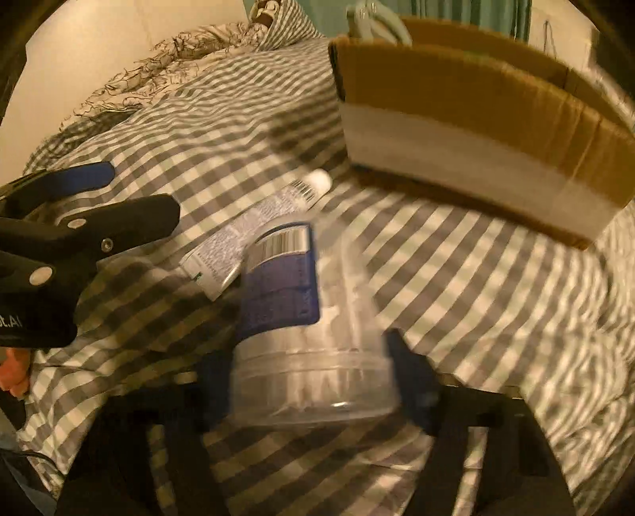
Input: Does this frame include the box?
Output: Yes
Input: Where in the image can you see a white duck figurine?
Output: I can't tell, because I don't see any white duck figurine.
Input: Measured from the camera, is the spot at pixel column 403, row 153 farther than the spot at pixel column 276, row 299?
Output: Yes
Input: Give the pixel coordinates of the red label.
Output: This image doesn't seem to have a red label in it.
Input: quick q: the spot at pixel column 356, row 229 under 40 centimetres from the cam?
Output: Yes
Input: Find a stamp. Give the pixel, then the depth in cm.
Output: I can't see the stamp here.
